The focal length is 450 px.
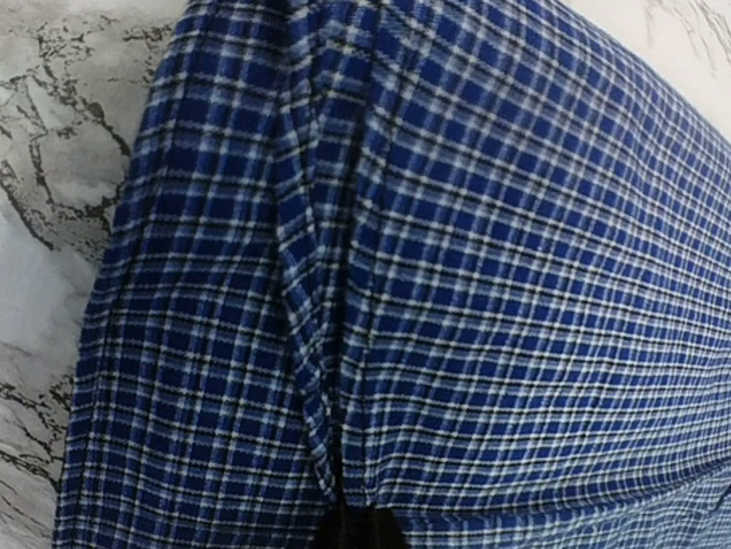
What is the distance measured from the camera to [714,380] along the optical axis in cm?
13.7

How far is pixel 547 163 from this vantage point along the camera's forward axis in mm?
94

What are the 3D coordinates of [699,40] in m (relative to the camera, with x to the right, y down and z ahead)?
(0.128, -0.091, 0.126)

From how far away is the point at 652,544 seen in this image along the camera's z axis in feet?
0.450

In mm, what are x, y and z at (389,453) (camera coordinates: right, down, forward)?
(5, 39, 93)

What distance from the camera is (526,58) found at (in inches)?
3.39

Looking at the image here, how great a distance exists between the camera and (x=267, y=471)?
0.085 meters

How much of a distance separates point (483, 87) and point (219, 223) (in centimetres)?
5.9

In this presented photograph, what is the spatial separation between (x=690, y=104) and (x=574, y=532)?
142mm

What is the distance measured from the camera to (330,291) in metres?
0.085

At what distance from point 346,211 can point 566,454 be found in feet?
0.295

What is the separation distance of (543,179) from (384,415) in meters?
0.062

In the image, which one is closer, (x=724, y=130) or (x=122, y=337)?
(x=122, y=337)

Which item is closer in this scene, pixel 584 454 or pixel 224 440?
pixel 224 440

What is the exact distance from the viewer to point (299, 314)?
0.082m

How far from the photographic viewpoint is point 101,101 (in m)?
0.071

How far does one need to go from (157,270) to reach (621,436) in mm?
135

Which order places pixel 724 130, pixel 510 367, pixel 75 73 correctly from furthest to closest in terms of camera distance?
pixel 724 130 > pixel 510 367 > pixel 75 73

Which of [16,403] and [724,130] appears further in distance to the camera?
[724,130]

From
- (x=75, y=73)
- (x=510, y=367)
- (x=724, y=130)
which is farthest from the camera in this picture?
(x=724, y=130)

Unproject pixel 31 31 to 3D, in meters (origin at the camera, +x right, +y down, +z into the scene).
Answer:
(-0.066, -0.049, 0.064)

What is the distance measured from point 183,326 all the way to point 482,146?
2.69 inches

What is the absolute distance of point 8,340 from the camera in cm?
6.9
